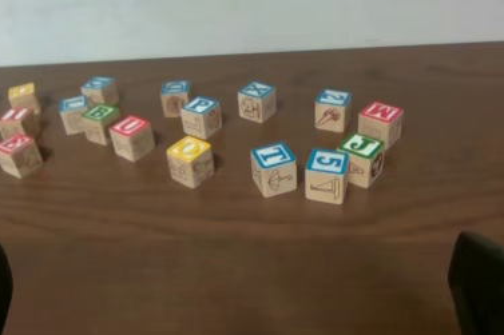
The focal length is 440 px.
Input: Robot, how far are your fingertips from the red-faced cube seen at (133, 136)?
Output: 32.8 centimeters
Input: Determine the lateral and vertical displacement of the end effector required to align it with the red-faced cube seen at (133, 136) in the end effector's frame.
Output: 8.6 centimeters left, 11.4 centimeters down
